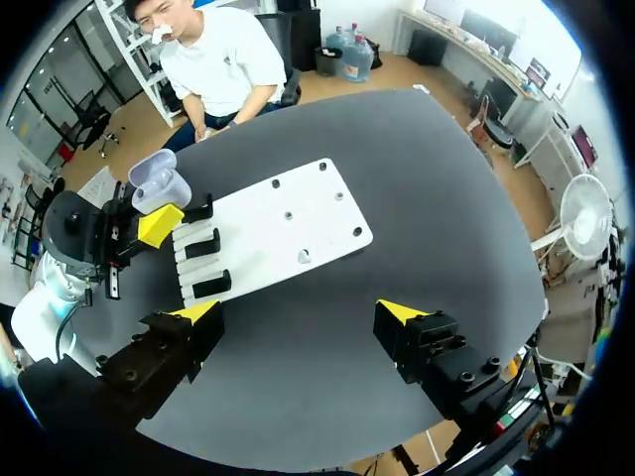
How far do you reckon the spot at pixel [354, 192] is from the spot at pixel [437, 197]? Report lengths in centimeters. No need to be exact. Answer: About 15 cm
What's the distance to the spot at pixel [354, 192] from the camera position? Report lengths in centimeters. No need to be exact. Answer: About 32 cm
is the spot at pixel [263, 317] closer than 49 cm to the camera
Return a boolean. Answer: True
